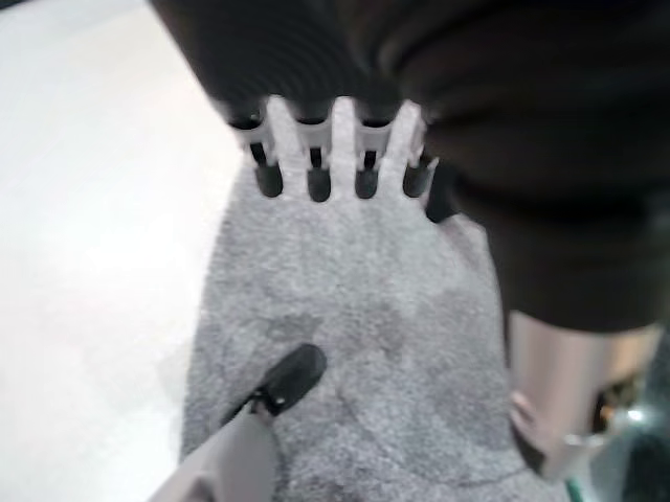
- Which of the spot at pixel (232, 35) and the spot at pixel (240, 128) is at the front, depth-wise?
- The spot at pixel (232, 35) is nearer.
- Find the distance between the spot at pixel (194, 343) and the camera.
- Depth: 56.5 cm.
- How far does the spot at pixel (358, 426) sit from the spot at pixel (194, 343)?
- It comes to 31.8 cm.
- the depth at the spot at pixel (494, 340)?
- It's 60.6 cm away.
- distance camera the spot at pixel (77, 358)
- About 54.8 cm from the camera.
